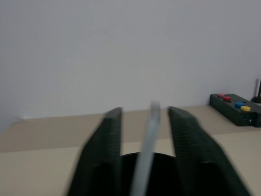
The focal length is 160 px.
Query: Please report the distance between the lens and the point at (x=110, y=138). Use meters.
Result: 0.069 m
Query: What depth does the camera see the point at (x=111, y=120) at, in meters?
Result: 0.077 m
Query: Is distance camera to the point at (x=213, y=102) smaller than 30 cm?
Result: No
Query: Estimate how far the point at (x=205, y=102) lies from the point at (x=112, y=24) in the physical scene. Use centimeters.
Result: 43.3 cm
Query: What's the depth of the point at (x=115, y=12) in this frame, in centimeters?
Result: 47.2 cm
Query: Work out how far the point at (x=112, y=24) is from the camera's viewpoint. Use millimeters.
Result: 481 mm
